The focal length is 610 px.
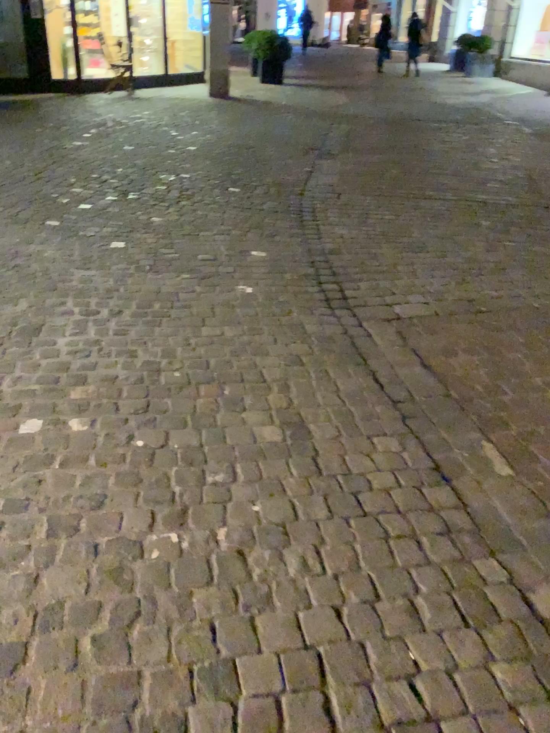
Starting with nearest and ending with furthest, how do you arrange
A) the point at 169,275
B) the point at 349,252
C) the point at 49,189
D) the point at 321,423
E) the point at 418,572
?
the point at 418,572, the point at 321,423, the point at 169,275, the point at 349,252, the point at 49,189

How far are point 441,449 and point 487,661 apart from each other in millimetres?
820

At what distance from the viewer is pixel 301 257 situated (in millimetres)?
3760

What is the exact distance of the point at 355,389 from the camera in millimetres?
2457

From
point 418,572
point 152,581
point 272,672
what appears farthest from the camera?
point 418,572

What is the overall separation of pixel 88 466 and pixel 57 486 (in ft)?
0.40

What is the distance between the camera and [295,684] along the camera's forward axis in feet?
4.40

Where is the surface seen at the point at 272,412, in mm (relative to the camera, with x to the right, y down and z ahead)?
(-6, 200, 2262)

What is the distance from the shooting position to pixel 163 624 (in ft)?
4.72

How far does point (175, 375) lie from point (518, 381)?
143cm

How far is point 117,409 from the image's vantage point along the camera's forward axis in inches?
85.7

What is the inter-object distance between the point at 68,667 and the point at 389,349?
188 cm

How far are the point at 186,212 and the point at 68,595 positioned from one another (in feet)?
10.9

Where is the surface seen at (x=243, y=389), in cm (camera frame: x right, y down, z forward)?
(-12, 12, 238)

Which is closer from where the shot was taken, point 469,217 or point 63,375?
point 63,375

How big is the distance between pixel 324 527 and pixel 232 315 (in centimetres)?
143

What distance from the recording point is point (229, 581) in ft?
5.14

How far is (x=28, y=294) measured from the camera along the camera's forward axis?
294 cm

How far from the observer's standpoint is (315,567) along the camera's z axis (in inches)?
64.4

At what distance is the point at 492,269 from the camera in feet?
12.2

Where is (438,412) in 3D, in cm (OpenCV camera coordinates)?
(63, 21, 235)

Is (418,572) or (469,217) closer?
(418,572)

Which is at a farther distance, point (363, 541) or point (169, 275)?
point (169, 275)
